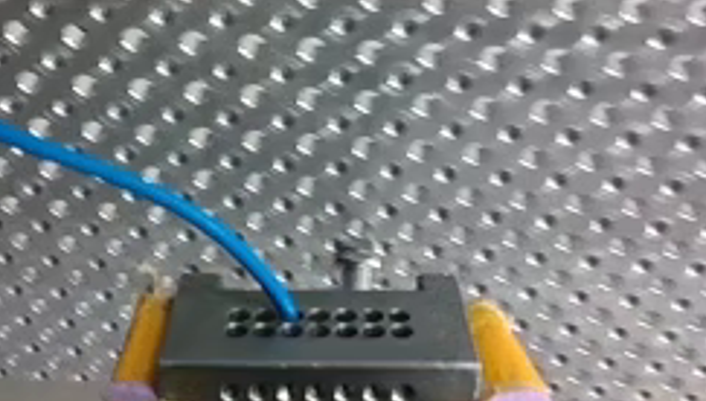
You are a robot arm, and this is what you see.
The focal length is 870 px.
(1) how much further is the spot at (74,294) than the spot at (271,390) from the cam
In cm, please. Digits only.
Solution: 26.7
